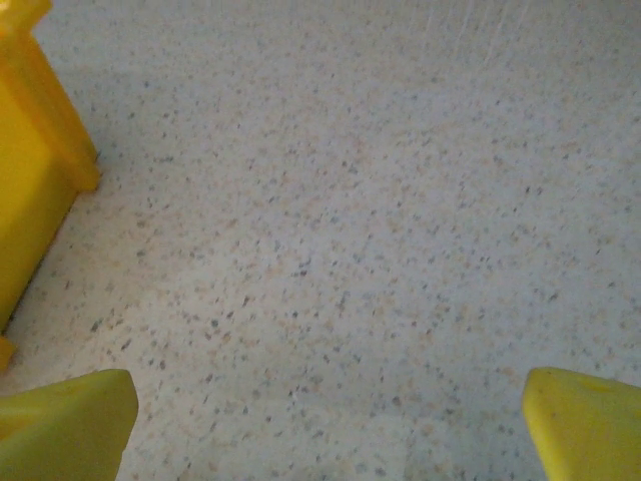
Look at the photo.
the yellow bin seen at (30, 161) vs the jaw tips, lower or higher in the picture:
higher
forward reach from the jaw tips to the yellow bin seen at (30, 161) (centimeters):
8.7
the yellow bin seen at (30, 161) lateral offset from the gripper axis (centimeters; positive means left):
12.0
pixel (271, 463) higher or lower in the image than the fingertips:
lower
